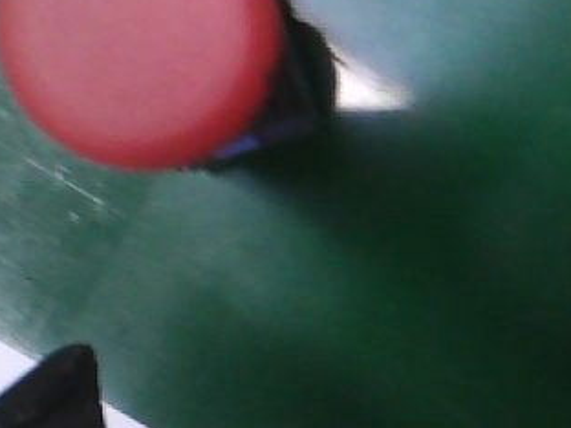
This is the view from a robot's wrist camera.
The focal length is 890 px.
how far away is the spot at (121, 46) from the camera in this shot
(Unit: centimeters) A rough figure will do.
about 10cm
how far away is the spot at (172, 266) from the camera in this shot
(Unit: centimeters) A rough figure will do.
about 20cm
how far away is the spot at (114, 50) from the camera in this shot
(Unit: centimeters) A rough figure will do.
about 10cm
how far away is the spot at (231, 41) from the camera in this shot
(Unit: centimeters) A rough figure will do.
about 10cm
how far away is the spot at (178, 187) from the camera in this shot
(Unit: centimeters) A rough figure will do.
about 19cm
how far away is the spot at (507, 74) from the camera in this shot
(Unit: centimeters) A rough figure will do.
about 18cm
